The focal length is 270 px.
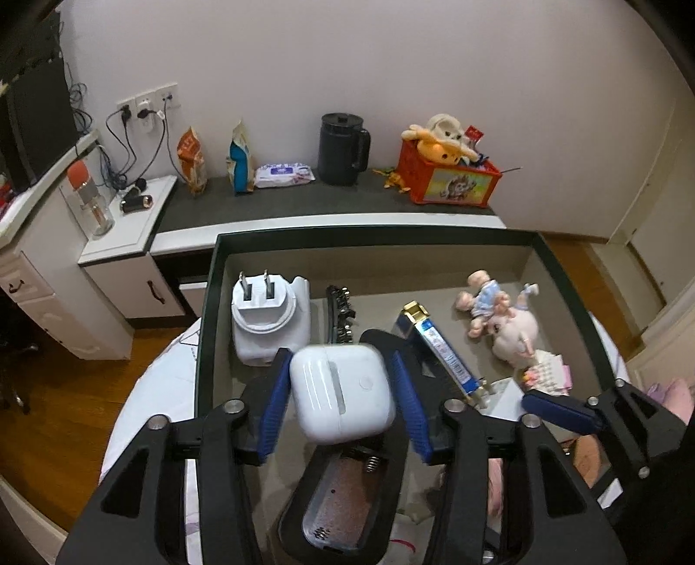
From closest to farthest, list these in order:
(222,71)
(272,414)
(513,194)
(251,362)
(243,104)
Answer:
(272,414), (251,362), (222,71), (243,104), (513,194)

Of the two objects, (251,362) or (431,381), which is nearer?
(431,381)

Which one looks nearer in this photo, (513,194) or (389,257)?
(389,257)

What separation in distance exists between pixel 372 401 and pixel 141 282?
87.8 cm

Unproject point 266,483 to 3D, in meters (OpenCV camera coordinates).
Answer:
(-0.044, 0.118, 0.123)

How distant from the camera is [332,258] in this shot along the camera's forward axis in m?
0.193

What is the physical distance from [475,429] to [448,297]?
0.549 ft

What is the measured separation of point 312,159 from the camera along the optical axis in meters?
0.898

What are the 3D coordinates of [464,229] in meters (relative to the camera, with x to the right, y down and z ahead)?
(0.099, -0.045, 0.195)

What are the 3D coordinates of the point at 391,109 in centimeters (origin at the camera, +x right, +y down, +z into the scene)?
(17.6, -61.8, 78.0)

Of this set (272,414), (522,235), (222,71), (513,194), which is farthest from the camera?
(513,194)

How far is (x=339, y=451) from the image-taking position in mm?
101

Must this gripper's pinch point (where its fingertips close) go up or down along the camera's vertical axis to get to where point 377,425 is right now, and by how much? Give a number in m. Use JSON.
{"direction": "down", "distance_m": 0.022}

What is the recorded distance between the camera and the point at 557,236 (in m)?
1.530

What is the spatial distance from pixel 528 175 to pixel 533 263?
1.294 m

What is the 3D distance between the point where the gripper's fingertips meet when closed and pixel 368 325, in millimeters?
69

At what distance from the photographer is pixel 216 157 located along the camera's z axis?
80.2cm

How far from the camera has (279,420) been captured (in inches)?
3.31

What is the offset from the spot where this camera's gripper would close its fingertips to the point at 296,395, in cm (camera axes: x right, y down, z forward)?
(-1.7, 0.8, -3.2)

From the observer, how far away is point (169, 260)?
0.676m

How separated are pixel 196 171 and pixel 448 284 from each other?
83.9cm

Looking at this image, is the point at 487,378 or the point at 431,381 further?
the point at 487,378

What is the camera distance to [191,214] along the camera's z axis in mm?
721

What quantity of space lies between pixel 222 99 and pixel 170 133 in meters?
0.219

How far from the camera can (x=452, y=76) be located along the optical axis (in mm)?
675

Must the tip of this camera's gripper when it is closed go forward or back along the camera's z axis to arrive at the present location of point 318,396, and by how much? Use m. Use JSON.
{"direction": "back", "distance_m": 0.035}

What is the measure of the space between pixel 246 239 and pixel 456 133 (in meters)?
0.763
